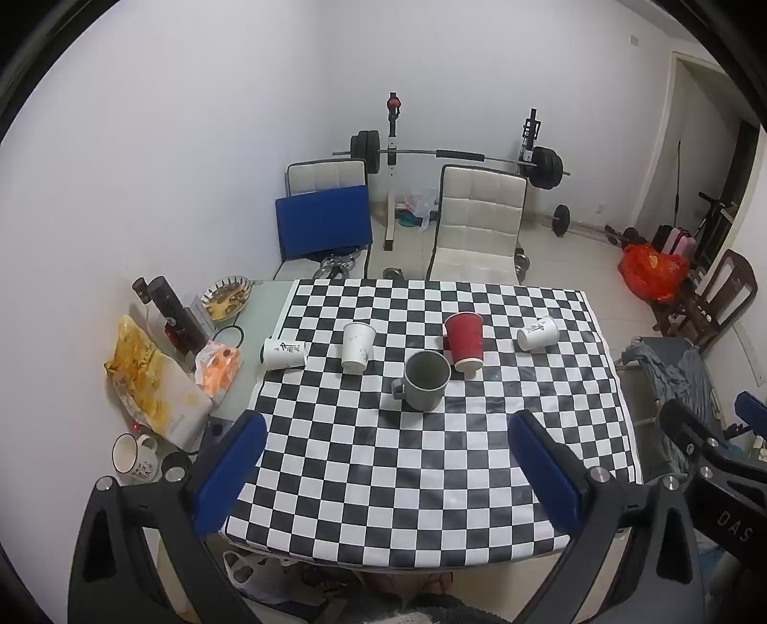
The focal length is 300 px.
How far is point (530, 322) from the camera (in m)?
0.71
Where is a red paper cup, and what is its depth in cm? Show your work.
Location: (463, 342)
Edges: (463, 311), (465, 372)
Size in the image = sqrt((465 - 463)^2 + (372 - 311)^2) = 61 px
Real size: about 13.0 cm
Depth = focal length * real size / size in the image = 300 * 13.0 / 61 = 63.9 cm
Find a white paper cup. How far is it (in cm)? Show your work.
Location: (357, 347)
Edges: (354, 375), (360, 322)
Size in the image = sqrt((360 - 354)^2 + (375 - 322)^2) = 53 px
Real size: about 11.5 cm
Depth = focal length * real size / size in the image = 300 * 11.5 / 53 = 65.1 cm
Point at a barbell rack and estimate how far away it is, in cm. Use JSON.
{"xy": [456, 156], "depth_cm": 174.7}
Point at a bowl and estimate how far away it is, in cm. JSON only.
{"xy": [226, 298], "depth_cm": 78.1}
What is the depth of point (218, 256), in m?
0.84
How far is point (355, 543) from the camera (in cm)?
40.7
